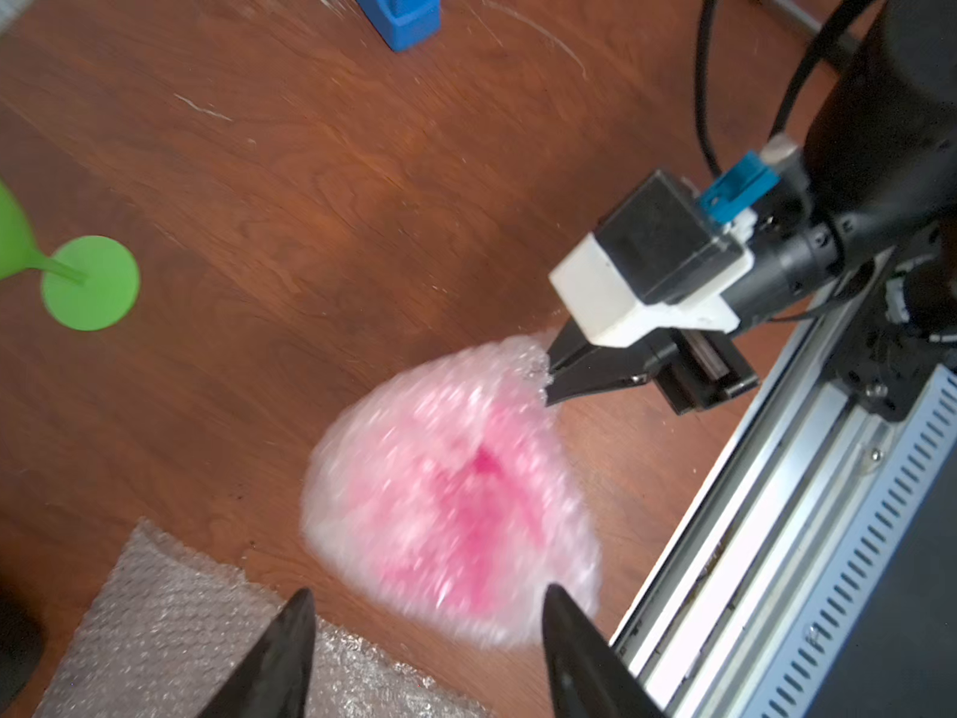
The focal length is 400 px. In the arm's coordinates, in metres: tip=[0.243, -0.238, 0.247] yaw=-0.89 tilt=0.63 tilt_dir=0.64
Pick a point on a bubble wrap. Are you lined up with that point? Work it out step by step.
Bubble wrap: pixel (176, 619)
Where the gripper would land if it went straight down: (426, 483)
Error right in the image ≈ -0.189 m
Error up in the image ≈ -0.092 m
Image right, in the arm's axes = (cos(yaw), sin(yaw)) = (cos(-0.89), sin(-0.89)) = (0.629, -0.777)
Image up, in the arm's axes = (-sin(yaw), cos(yaw)) = (0.777, 0.629)
Move = error right · image right + error up · image up = -0.189 · (0.629, -0.777) + (-0.092) · (0.777, 0.629) = (-0.190, 0.089) m
Target = tip + move = (0.243, -0.238) + (-0.190, 0.089) = (0.053, -0.149) m
Length of the move = √((-0.190)² + 0.089²) = 0.210 m
Lined up (within 0.02 m)? 0.210 ≥ 0.02, so no
